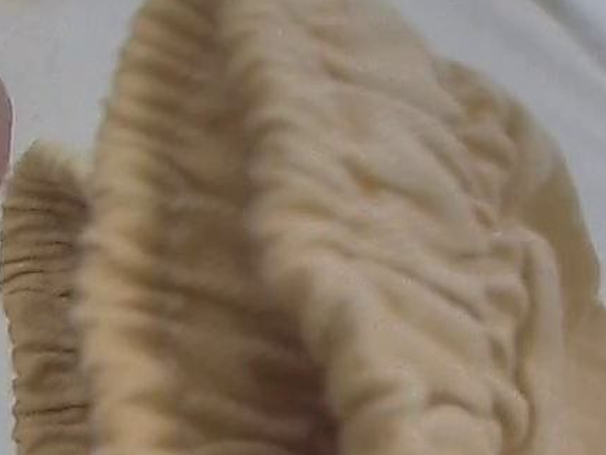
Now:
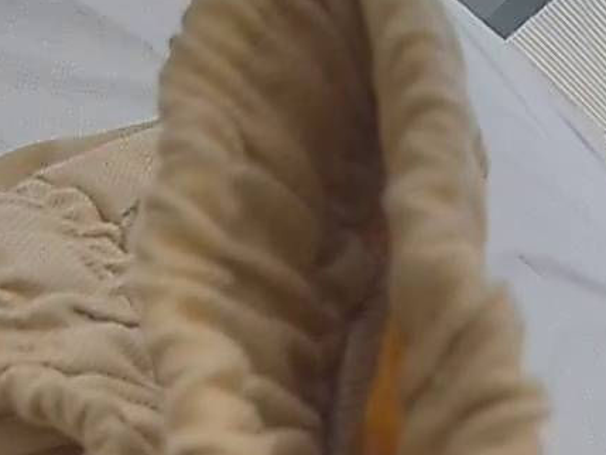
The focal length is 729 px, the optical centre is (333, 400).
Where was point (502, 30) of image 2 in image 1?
out of view
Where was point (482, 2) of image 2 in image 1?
out of view
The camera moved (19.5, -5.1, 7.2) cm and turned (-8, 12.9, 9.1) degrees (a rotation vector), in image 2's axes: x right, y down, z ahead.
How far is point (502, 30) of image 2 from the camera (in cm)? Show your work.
In image 1: out of view, so can't triangulate
Estimated depth ≈ 119.3 cm
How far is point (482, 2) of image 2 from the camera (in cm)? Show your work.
In image 1: out of view, so can't triangulate
Estimated depth ≈ 117.4 cm
